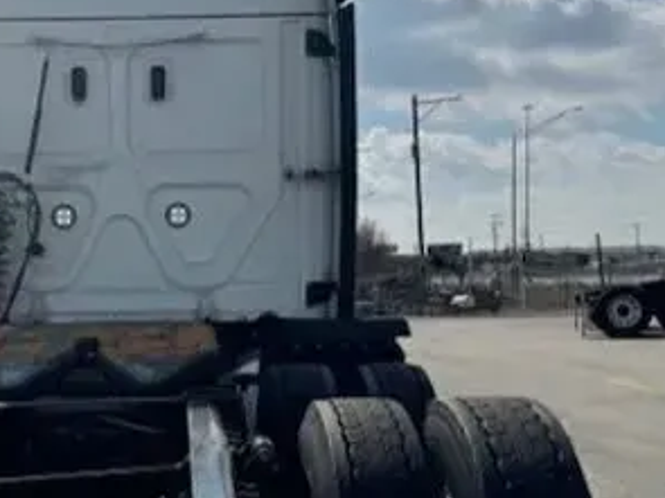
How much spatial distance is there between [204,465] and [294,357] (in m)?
2.48

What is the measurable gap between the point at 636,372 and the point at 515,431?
664 inches

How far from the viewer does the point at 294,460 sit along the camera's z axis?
15.9 ft

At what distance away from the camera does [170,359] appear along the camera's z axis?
541cm

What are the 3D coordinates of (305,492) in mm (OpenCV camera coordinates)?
(-84, 770, 4503)

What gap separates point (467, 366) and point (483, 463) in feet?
59.9

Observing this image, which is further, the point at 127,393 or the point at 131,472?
the point at 127,393

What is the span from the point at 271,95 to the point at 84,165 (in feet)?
2.83

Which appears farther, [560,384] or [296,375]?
[560,384]

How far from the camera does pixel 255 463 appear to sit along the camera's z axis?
4.54 metres

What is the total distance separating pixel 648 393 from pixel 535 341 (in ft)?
42.2

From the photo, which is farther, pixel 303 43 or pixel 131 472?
pixel 303 43

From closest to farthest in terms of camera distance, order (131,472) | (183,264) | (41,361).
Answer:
(131,472) < (41,361) < (183,264)

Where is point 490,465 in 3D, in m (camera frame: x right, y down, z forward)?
(0.41, 0.56, 3.74)

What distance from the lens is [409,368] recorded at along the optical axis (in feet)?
20.4

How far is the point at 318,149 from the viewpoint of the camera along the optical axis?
630cm

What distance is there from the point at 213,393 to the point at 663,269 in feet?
116

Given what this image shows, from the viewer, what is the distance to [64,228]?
6172mm

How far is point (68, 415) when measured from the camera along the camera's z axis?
199 inches

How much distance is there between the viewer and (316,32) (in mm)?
6222

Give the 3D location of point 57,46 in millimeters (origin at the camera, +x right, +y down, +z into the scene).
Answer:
(-1178, -872, 6103)

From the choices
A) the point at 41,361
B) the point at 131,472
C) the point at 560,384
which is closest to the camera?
the point at 131,472

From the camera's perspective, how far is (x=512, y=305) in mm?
51204
